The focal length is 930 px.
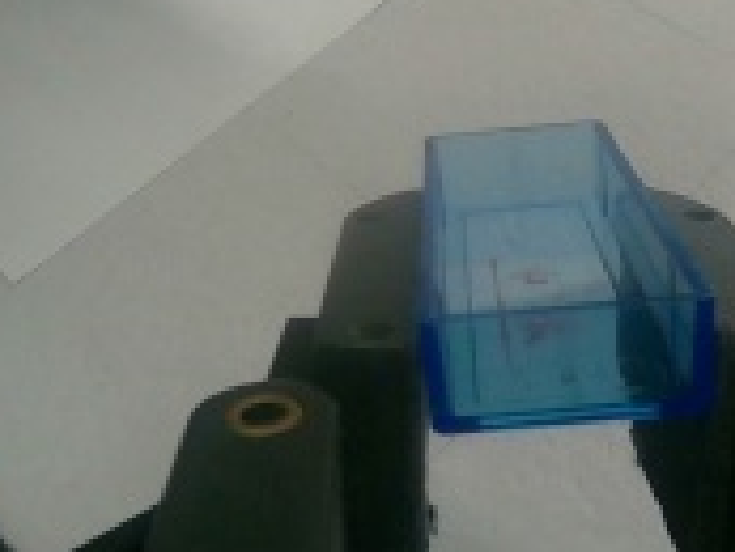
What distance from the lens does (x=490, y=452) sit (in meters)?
0.189

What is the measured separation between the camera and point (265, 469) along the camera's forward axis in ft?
0.219

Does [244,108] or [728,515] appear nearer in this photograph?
[728,515]

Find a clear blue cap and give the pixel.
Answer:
(562,278)

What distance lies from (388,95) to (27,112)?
0.345ft

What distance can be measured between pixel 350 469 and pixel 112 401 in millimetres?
147

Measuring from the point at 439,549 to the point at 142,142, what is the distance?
5.39 inches

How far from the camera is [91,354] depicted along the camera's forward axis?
22.2 cm

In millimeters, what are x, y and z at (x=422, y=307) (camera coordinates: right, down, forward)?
(5, 3, 82)

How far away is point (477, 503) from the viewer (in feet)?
0.604

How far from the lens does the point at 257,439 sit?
7.0 cm

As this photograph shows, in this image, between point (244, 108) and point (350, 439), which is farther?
point (244, 108)

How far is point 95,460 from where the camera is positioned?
208 millimetres

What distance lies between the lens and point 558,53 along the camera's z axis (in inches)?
9.40

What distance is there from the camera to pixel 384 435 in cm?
7.8

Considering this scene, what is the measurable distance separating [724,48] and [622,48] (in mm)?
26

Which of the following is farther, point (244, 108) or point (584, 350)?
point (244, 108)

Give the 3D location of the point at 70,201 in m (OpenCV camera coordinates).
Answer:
(-0.077, -0.020, 0.247)
